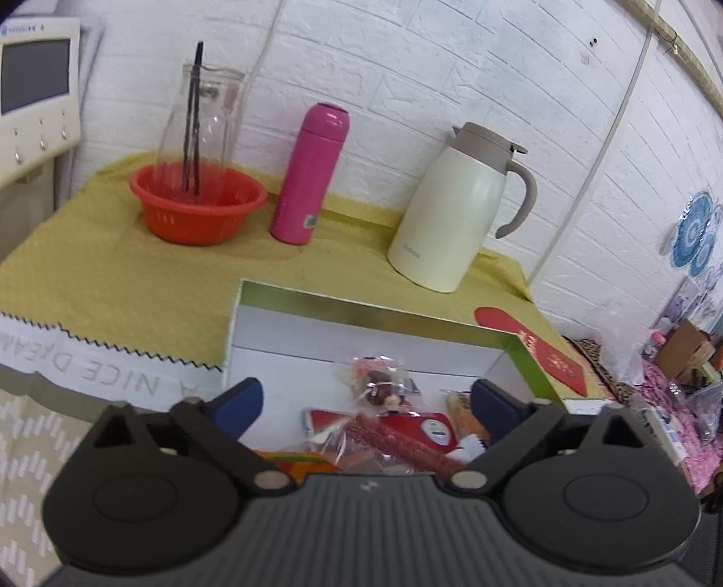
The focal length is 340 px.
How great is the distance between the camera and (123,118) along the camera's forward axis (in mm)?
359

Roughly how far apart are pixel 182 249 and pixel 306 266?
163 mm

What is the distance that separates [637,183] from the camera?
61.4 cm

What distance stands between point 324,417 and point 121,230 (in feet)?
1.082

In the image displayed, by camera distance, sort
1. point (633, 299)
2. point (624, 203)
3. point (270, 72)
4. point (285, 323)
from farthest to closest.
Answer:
point (633, 299), point (624, 203), point (270, 72), point (285, 323)

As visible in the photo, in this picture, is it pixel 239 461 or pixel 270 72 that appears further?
pixel 270 72

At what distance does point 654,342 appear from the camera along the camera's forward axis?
3.507 feet

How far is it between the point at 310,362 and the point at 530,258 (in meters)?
0.591

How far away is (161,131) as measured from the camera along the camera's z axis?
1.294 feet

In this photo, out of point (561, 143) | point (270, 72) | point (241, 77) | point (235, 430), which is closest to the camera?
point (235, 430)

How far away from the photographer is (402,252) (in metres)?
0.514

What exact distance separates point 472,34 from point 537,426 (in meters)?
0.570

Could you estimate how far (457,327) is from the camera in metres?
0.306

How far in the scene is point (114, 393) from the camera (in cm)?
17.8

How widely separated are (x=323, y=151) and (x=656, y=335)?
4.843 ft

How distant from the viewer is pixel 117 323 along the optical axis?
22.4 centimetres

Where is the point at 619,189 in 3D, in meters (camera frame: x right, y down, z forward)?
(0.592, -0.266, 0.617)

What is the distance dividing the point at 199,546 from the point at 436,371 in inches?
12.39

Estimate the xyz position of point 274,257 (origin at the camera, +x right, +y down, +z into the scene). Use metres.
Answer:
(-0.127, -0.055, 0.418)

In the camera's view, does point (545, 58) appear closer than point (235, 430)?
No

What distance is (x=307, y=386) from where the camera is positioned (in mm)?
264

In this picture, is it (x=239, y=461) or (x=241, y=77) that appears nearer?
(x=239, y=461)

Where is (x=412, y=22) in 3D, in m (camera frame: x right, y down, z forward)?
(0.060, -0.419, 0.376)
